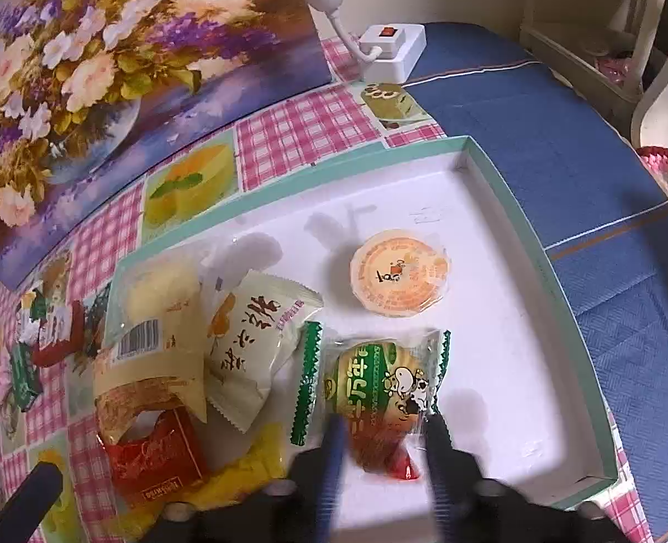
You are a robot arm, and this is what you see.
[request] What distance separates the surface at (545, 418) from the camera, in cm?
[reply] 14.5 centimetres
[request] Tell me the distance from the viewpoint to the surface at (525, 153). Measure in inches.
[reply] 9.3 inches
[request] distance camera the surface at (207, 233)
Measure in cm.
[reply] 25.4 centimetres
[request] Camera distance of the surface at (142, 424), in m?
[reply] 0.183 metres
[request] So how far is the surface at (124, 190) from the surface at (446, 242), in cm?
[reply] 38.2 centimetres
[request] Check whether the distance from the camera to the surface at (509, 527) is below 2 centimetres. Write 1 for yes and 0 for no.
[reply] 0
